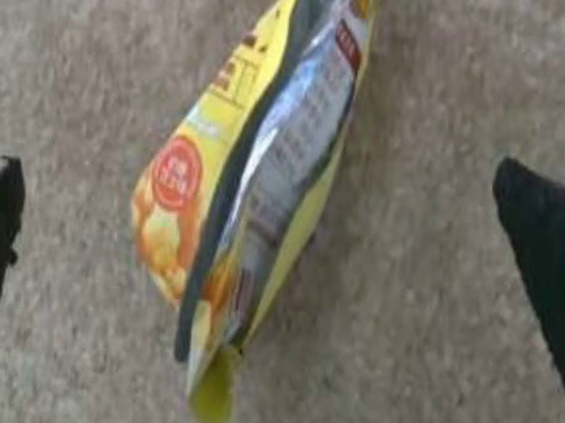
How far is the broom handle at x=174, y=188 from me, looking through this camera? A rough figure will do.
This photo doesn't show any broom handle.

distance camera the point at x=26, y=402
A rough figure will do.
21 centimeters.

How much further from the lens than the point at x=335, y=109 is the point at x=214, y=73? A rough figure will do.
4 centimeters.

